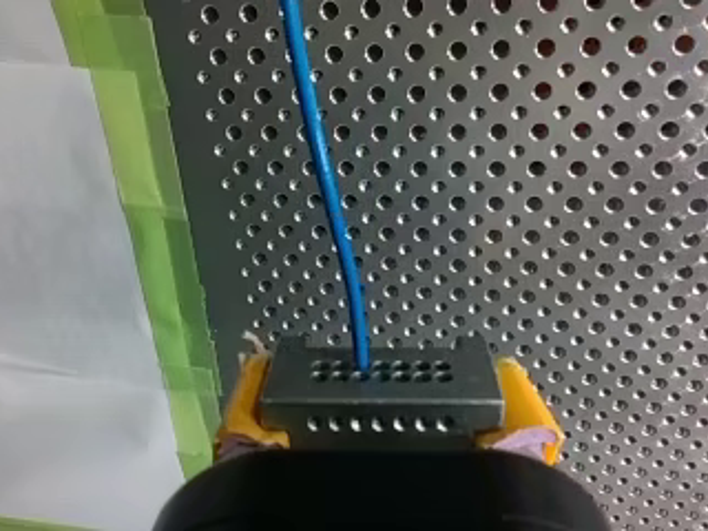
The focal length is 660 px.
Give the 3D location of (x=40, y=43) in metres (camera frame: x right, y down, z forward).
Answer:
(-0.165, -0.117, 0.361)

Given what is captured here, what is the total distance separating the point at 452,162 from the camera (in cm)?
35.0

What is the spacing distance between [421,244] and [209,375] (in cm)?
19.2

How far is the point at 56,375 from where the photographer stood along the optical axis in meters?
0.520

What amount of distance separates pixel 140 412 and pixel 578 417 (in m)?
0.323

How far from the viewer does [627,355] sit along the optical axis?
39.4 centimetres

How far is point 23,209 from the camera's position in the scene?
433 mm

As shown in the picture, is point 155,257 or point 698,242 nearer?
point 698,242

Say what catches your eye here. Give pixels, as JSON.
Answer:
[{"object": "dark grey connector", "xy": [381, 377]}, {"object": "blue cable", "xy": [328, 189]}]

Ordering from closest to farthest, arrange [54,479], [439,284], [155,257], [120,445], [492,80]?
1. [492,80]
2. [439,284]
3. [155,257]
4. [120,445]
5. [54,479]

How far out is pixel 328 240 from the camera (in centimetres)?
39.1

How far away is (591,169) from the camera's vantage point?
0.336 meters

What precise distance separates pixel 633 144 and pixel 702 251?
7.3 cm

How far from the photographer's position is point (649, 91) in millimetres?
311

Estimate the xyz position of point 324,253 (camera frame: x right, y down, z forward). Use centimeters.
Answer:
(-1.8, -0.7, 39.7)

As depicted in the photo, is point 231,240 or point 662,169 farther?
point 231,240

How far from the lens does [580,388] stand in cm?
41.5

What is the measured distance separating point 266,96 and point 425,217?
107 mm
